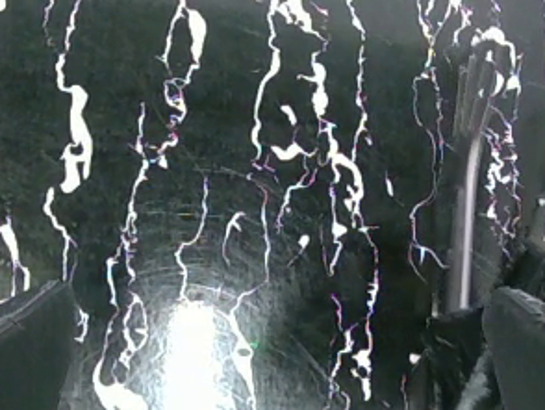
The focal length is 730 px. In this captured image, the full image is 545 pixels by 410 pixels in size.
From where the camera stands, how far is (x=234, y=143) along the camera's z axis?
14.89 inches

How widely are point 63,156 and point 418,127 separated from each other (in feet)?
0.639

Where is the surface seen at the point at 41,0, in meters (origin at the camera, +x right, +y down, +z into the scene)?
(-0.113, -0.100, 0.356)

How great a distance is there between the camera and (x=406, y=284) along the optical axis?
1.311 ft

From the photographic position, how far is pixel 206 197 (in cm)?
37.1

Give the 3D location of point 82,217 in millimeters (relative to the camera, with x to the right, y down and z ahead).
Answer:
(-91, 6, 351)

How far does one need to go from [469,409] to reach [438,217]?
12.3cm

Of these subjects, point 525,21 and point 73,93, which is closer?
point 73,93

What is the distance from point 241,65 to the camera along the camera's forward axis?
38.4 cm

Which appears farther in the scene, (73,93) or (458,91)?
(458,91)

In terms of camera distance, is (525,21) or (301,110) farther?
(525,21)

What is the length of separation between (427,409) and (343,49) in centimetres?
20.4

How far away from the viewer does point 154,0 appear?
1.226ft

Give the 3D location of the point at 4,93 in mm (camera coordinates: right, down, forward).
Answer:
(-127, -53, 346)

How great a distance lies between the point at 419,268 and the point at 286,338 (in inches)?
3.43

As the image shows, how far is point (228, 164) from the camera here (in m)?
0.376

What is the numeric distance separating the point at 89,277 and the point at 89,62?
106 mm

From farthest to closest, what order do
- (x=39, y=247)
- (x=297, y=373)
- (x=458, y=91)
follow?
(x=458, y=91)
(x=297, y=373)
(x=39, y=247)

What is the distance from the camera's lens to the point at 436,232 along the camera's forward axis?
40.9 centimetres

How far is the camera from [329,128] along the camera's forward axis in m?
0.396

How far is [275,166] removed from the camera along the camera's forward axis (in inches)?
15.11

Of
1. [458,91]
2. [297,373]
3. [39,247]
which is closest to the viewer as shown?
[39,247]

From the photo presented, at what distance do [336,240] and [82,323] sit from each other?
138 mm
